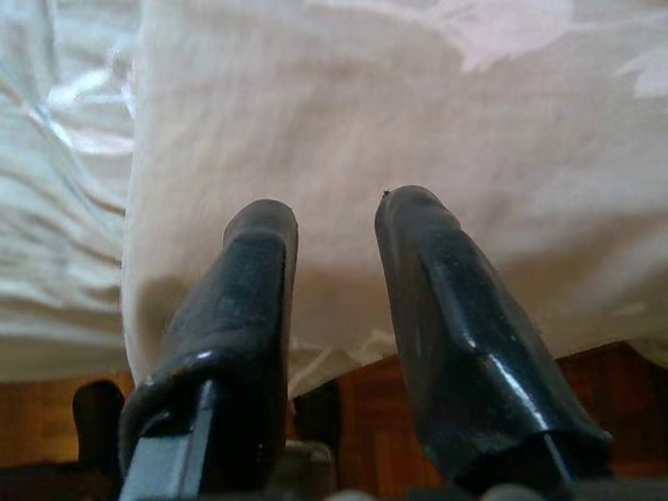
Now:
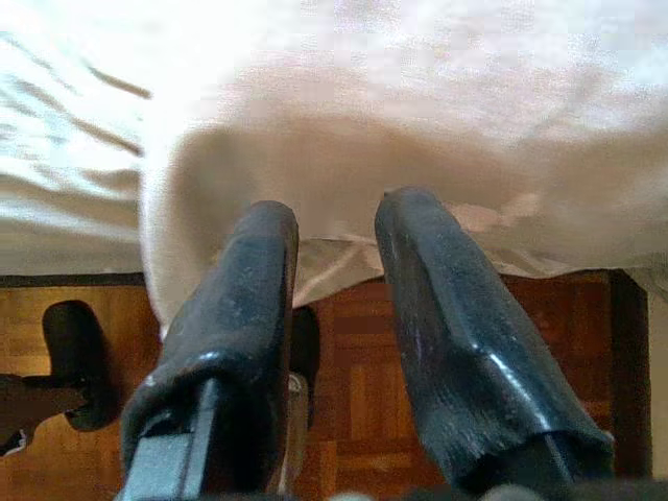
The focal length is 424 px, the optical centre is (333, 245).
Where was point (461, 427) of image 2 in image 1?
on the gripper
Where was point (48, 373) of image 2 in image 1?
[76, 455]
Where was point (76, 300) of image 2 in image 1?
[103, 379]
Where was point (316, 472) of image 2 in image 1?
out of view
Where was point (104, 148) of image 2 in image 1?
[101, 267]
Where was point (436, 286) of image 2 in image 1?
on the gripper
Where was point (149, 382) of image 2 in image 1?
on the gripper
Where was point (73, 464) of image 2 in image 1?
out of view
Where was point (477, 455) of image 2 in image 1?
on the gripper
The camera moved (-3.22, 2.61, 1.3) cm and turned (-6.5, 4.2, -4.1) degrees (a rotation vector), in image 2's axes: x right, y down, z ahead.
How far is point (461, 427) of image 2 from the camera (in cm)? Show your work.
Same point in image 1: it moves with the camera, so can't triangulate
Depth ≈ 6.0 cm
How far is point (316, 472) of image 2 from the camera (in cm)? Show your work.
Same point in image 1: out of view, so can't triangulate
Depth ≈ 74.6 cm
